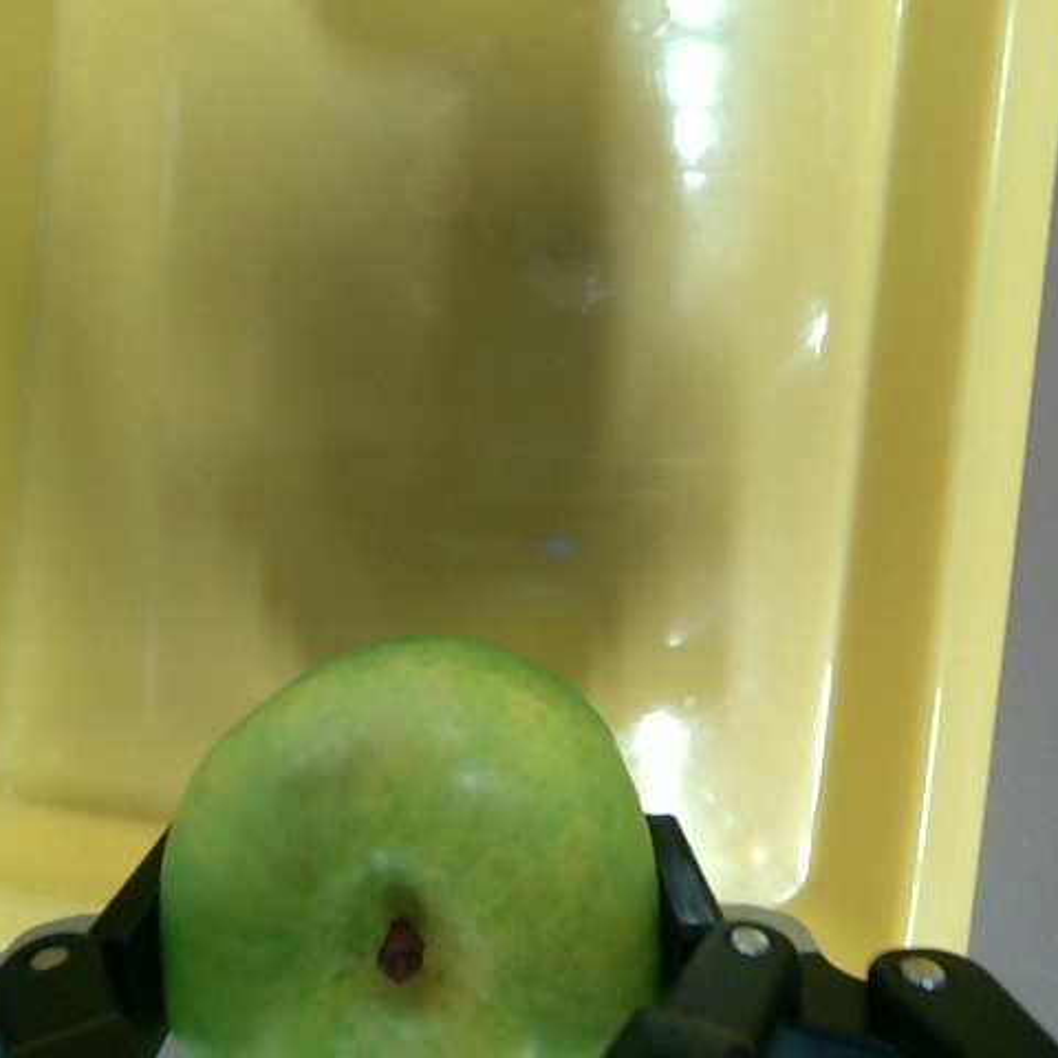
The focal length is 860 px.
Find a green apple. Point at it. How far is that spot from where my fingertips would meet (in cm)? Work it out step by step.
Where the fingertips would meet: at (424, 843), depth ≈ 16.4 cm
Green apple: at (411, 869), depth ≈ 11.1 cm
Ahead = object depth - fingertip depth = 11.1 - 16.4 = -5.3 cm
Right of the fingertips ≈ 0.2 cm
Down from the fingertips ≈ -1.6 cm
Straight-line distance = √(ahead² + right² + down²) = √((-5.3)² + 0.2² + (-1.6)²) = 5.5 cm
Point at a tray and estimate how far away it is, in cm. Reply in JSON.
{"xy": [580, 331], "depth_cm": 20.8}
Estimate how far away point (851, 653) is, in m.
0.20
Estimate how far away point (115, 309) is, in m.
0.22
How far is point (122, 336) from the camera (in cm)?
22.1
